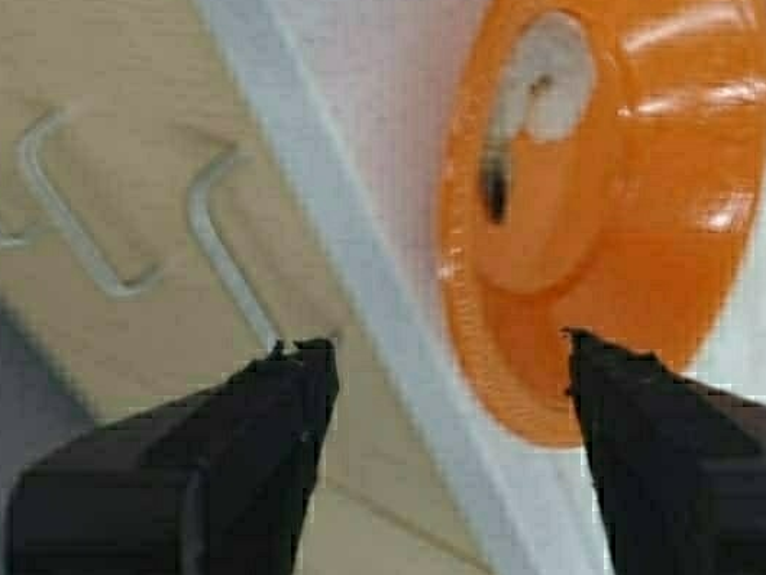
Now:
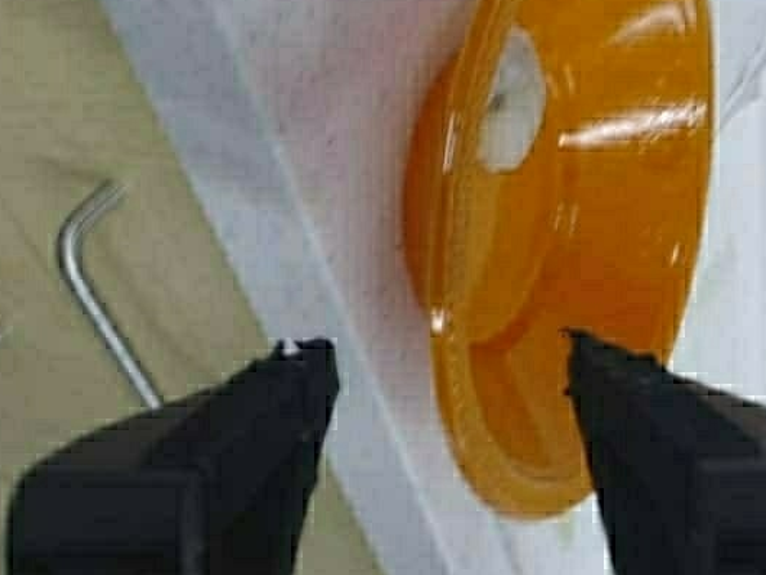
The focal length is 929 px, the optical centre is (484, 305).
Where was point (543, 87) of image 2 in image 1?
[594, 66]
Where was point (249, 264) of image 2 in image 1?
[321, 220]
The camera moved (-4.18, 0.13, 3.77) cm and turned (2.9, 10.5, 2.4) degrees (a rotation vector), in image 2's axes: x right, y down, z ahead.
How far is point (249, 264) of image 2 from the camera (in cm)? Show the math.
Same point in image 1: (321, 220)
Lens distortion: small
Corrected for the turn = (321, 220) rotated by (-2.9, -10.5, -2.4) degrees = (136, 275)
Shift in x = 136 - 249 = -113 px
Pixels from centre = 136 - 484 = -348 px
Depth = (focal length * move right - pixels from centre * move ahead) / shift = (929 * (-4.18) - (-348) * 3.77) / (-113) = (-3883.22 - (-1311.96)) / (-113) = -2571.26 / (-113) = 22.8 cm
